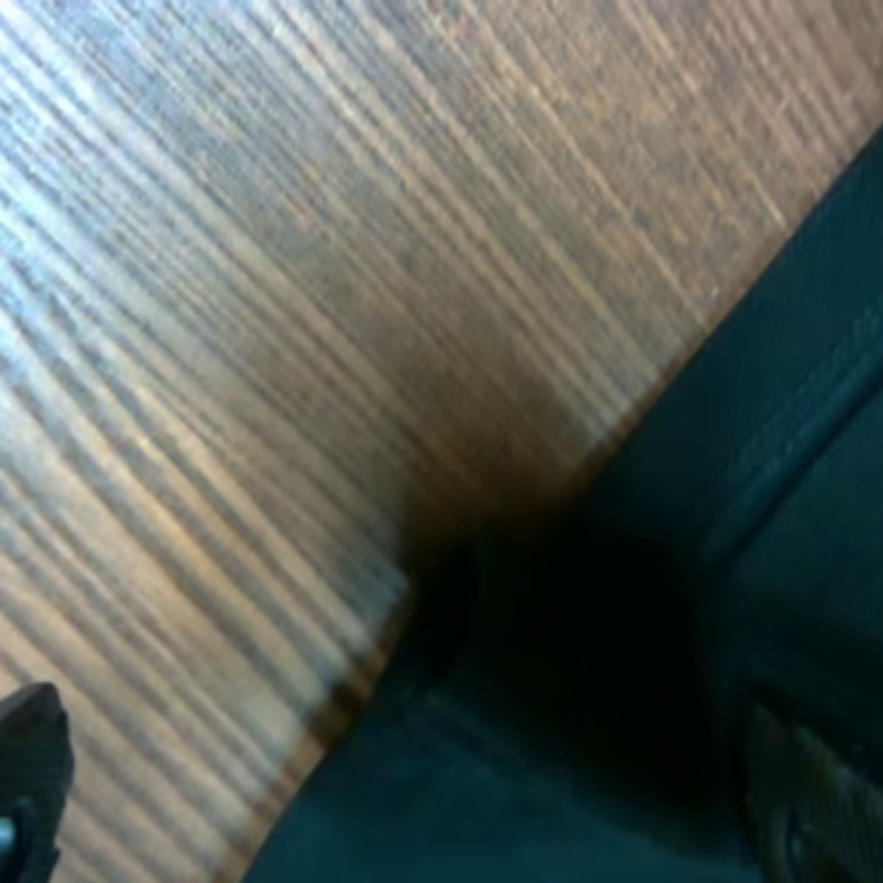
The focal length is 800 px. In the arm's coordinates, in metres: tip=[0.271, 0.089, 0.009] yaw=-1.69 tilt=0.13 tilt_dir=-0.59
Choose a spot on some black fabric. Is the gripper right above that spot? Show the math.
Black fabric: pixel (876, 540)
Spot straight below the gripper: (395, 622)
Error right in the picture: about 0.070 m
Error up in the picture: about 0.013 m
Picture right, in the arm's axes = (cos(yaw), sin(yaw)) = (cos(-1.69), sin(-1.69)) = (-0.119, -0.993)
Picture up, in the arm's axes = (-sin(yaw), cos(yaw)) = (0.993, -0.119)
Move = error right * picture right + error up * picture up = 0.070 * (-0.119, -0.993) + 0.013 * (0.993, -0.119) = (0.005, -0.071) m
New position = tip + move = (0.271, 0.089) + (0.005, -0.071) = (0.276, 0.018) m
Length of the move = sqrt(0.005^2 + (-0.071)^2) = 0.071 m
Lined up (within 0.02 m)? 0.071 >= 0.02, so no
